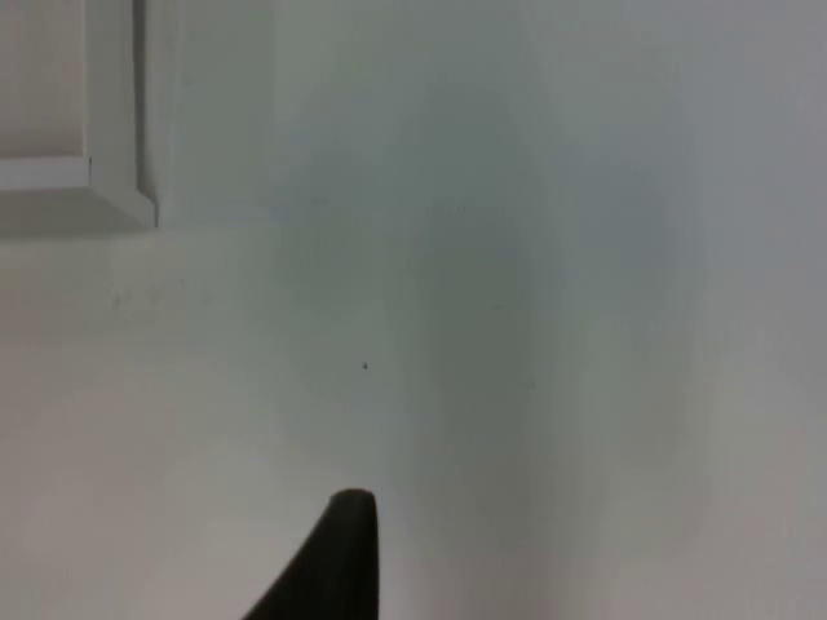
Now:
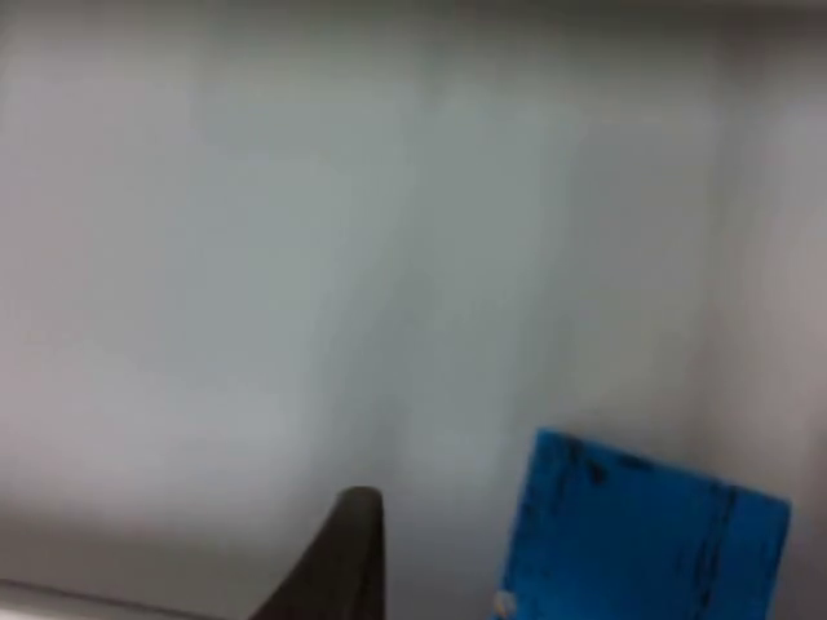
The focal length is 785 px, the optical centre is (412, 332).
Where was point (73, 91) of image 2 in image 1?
out of view
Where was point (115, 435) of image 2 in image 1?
out of view
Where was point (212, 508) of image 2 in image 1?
out of view
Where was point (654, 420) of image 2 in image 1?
out of view
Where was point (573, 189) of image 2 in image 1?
out of view
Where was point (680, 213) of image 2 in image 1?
out of view
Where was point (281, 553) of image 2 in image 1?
out of view
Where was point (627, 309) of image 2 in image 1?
out of view
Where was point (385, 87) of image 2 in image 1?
out of view
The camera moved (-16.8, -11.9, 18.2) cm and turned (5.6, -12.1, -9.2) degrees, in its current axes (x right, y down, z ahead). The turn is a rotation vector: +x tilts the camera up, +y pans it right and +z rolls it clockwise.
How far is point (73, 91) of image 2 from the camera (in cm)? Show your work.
Match in image 1: out of view, so can't triangulate
Estimated depth ≈ 28.0 cm
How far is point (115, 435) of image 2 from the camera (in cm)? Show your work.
Match in image 1: out of view, so can't triangulate
Estimated depth ≈ 25.1 cm
